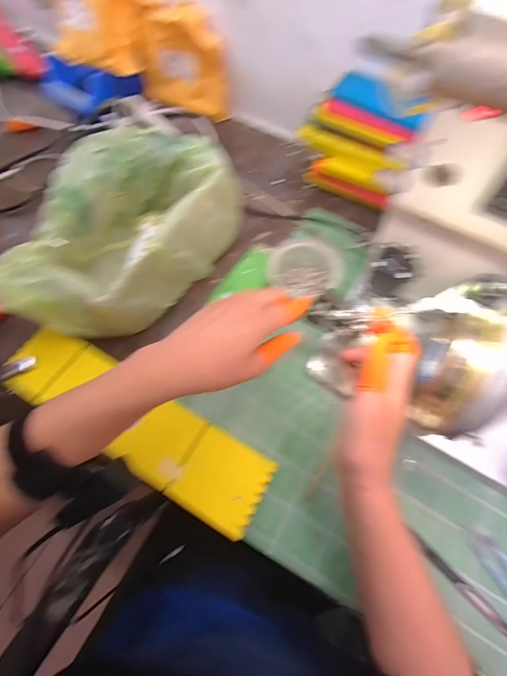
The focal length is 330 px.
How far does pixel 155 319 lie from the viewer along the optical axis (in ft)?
1.577

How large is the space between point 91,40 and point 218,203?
0.464 metres

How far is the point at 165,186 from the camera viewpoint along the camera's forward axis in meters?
0.475

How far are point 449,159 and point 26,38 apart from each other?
101.2 cm

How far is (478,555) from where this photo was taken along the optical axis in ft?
1.185

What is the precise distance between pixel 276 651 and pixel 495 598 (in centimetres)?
23.9

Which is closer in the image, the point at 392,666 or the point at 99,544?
the point at 392,666

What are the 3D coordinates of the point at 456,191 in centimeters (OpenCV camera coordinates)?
(17.1, -12.5, 25.8)

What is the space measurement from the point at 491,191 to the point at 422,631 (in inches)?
13.78

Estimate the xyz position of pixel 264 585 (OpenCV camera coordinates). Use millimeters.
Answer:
(16, 294, 431)

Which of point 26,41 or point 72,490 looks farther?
point 26,41

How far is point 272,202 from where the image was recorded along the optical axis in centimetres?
55.1

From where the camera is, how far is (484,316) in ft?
1.091

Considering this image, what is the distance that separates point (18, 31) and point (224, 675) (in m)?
1.241

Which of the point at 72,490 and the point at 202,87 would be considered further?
the point at 202,87

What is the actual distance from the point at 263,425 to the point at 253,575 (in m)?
0.182

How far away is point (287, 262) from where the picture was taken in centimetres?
46.5

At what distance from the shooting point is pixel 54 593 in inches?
16.59

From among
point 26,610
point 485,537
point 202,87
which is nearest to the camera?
point 485,537

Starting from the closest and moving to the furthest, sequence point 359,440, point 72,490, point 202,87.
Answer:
point 359,440 < point 72,490 < point 202,87

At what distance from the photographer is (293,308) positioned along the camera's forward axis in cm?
34.4

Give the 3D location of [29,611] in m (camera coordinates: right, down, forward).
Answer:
(-0.244, 0.297, 0.417)

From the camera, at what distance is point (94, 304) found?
0.400 meters
